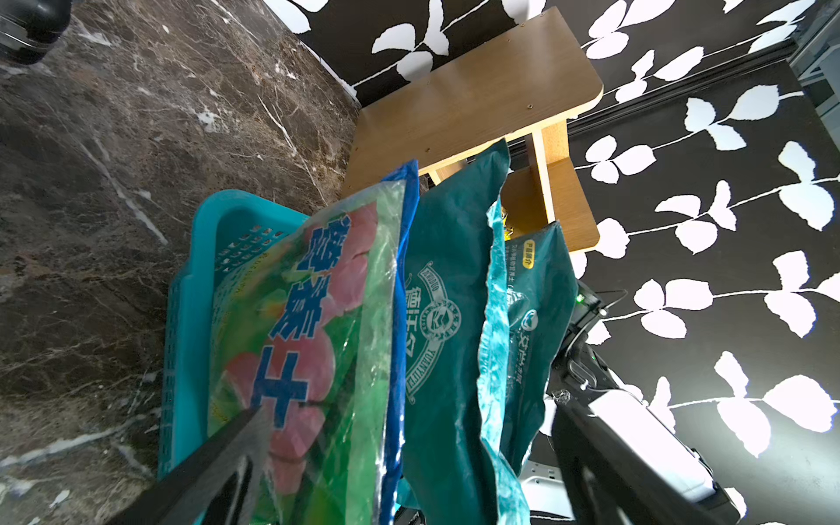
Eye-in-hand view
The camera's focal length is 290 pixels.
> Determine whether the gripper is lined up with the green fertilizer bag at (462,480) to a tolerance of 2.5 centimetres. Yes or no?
No.
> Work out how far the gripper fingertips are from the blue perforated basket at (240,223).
About 18.8 centimetres from the blue perforated basket at (240,223).
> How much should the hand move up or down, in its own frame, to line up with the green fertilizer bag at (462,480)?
For the arm to point straight at the green fertilizer bag at (462,480), its up/down shift in the gripper's own frame is 5.1 centimetres down.
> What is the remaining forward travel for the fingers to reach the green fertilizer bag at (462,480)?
Approximately 1.0 centimetres.
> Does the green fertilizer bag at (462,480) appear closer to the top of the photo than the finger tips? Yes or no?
No.
